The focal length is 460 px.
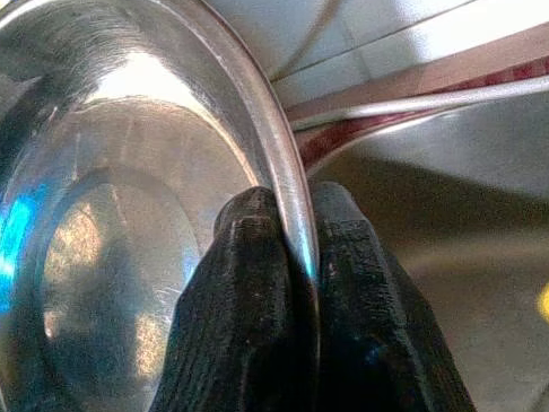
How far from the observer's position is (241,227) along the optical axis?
74mm

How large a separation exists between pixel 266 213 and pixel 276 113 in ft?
0.058

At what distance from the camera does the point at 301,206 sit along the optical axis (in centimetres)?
7.4

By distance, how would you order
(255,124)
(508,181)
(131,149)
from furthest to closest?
(508,181), (131,149), (255,124)

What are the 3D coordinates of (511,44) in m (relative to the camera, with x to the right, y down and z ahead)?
(0.180, -0.123, 0.345)

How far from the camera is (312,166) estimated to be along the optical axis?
38.8 centimetres

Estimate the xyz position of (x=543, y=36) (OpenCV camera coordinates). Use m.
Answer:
(0.194, -0.123, 0.328)

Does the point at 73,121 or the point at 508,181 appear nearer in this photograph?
the point at 73,121

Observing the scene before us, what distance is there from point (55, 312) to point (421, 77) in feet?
1.097

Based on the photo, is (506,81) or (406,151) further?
(406,151)

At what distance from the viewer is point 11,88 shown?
148mm

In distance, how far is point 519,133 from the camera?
0.318 metres

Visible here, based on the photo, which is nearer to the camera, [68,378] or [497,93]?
[68,378]

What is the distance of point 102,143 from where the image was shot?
152 millimetres

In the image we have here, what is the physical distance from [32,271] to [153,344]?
0.222 ft

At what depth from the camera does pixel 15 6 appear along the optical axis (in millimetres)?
122

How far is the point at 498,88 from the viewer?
0.307 meters

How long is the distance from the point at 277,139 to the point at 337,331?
3.3cm

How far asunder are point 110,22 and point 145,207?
2.19 inches

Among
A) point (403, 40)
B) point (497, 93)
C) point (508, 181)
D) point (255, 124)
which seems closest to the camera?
point (255, 124)

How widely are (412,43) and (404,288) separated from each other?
14.94 inches

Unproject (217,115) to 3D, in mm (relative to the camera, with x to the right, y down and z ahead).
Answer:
(-16, -25, 121)

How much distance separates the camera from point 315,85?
0.465 meters
